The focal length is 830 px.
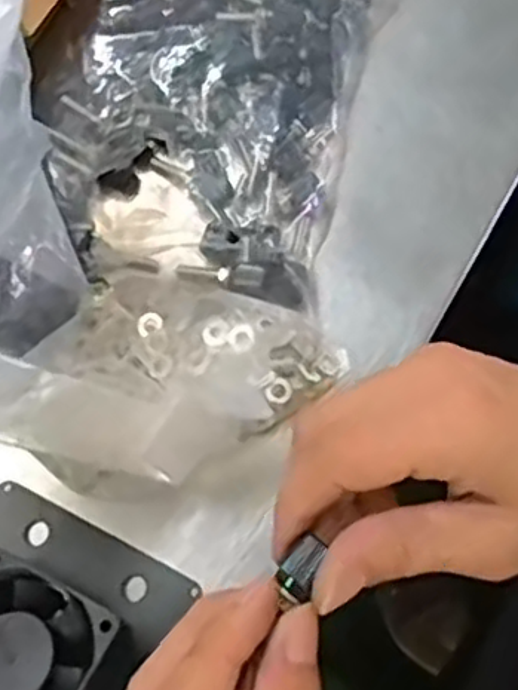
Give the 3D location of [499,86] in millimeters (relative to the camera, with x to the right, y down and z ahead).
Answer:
(126, -136, 414)

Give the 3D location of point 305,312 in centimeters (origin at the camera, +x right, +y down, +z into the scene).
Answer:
(2.2, -1.6, 38.1)

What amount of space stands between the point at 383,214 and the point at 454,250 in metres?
0.039

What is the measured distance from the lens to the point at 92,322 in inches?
15.00

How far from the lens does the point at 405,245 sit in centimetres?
39.5

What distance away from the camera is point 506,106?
1.349ft

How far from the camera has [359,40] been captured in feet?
1.351

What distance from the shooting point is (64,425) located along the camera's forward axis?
326 millimetres

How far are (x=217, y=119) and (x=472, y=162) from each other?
0.130 m

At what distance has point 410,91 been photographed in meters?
0.420

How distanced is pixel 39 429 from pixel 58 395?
14mm

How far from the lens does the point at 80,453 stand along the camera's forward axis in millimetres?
331

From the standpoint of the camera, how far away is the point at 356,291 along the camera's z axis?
0.391 metres

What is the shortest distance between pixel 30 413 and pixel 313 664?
13.6 cm

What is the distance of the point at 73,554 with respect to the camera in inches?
14.59

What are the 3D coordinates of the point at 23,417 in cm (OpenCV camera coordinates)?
(-8.6, 2.5, 31.9)

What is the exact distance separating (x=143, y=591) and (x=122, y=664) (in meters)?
0.028

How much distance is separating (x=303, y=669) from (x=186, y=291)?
18.1 centimetres
